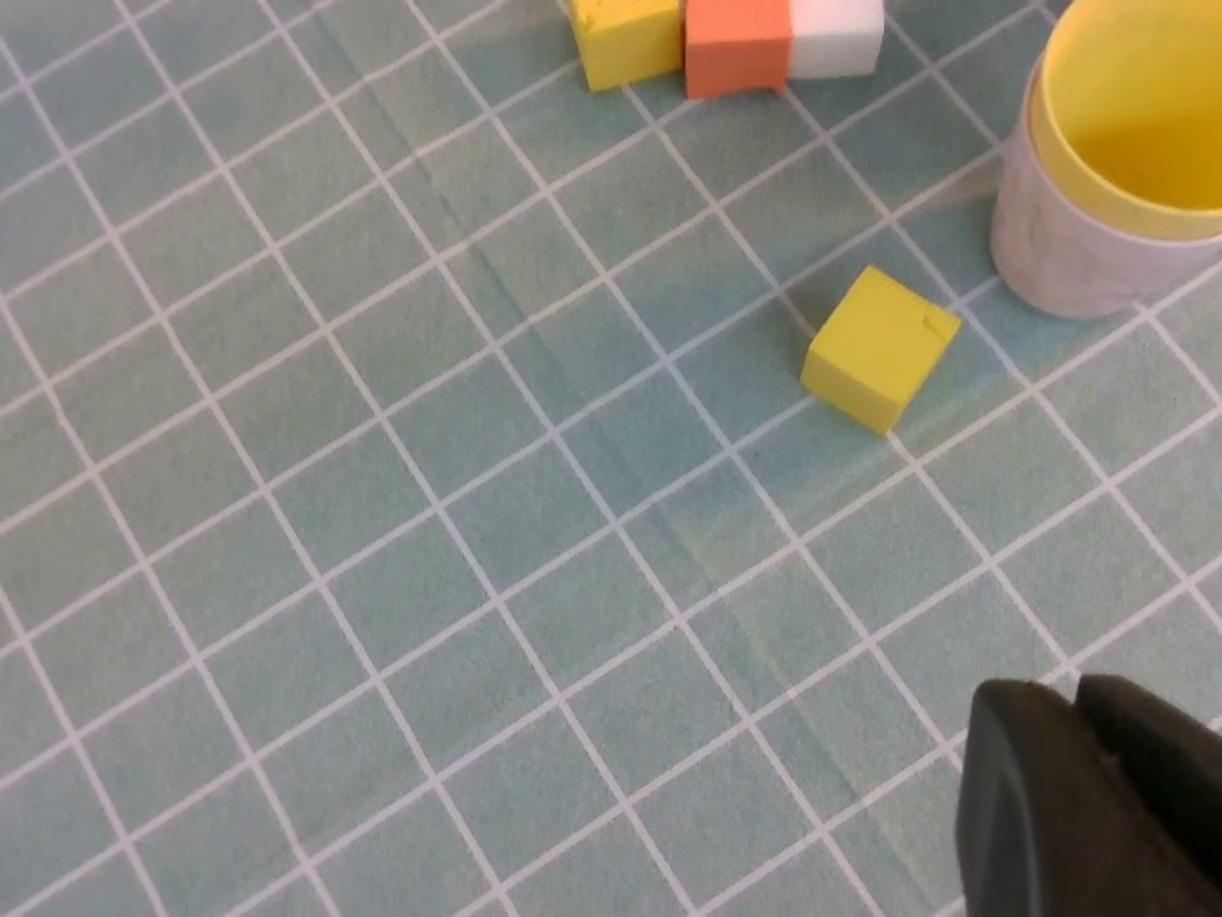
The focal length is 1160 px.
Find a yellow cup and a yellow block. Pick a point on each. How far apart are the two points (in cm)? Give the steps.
Yellow cup: at (1127, 106), depth ≈ 36.8 cm
Yellow block: at (884, 339), depth ≈ 37.0 cm
Offset across the image ≈ 10.4 cm
Depth offset = 37.0 - 36.8 = 0.2 cm
Straight-line distance = sqrt(offset across the image^2 + depth offset^2) = sqrt(10.4^2 + 0.2^2) = 10.4 cm
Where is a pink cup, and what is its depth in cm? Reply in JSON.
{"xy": [1079, 268], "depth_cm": 35.3}
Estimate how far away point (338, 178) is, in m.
0.44
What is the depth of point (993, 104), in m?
0.43
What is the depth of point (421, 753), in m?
0.38
